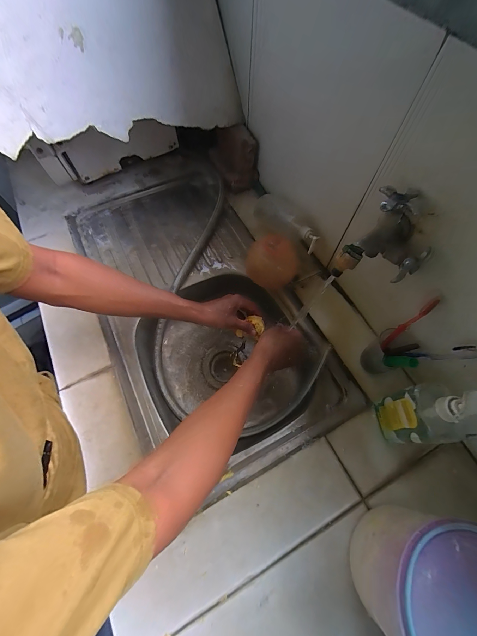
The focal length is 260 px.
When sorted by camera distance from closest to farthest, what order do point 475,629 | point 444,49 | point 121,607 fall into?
point 475,629
point 444,49
point 121,607

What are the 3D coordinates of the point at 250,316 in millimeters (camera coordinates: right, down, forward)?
(24, -2, 531)

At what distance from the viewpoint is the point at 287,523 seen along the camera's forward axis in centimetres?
40.8

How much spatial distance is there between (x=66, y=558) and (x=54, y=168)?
2.297 feet

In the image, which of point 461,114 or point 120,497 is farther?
point 461,114

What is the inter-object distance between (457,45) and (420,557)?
526mm

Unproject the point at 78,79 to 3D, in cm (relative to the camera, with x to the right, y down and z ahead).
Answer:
(-29.1, -43.3, 48.0)

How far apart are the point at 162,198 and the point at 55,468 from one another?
24.94 inches

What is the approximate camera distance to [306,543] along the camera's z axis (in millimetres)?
398

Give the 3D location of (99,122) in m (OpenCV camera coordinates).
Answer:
(-0.269, -0.377, 0.510)

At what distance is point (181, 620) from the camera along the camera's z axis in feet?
1.181

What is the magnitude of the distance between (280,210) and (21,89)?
19.75 inches

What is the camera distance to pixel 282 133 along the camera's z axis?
2.478 ft

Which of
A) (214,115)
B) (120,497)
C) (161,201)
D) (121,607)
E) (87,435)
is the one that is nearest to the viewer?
(120,497)

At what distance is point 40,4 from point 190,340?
641mm

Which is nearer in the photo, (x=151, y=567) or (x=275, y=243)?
(x=151, y=567)

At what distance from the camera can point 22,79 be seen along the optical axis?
1.453ft

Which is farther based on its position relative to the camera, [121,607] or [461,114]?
[121,607]

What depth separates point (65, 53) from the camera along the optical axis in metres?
0.463

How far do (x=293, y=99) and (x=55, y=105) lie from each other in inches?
18.67

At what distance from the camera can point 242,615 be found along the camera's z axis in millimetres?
364

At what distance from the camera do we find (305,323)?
1.840 ft

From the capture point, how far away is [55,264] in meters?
0.366
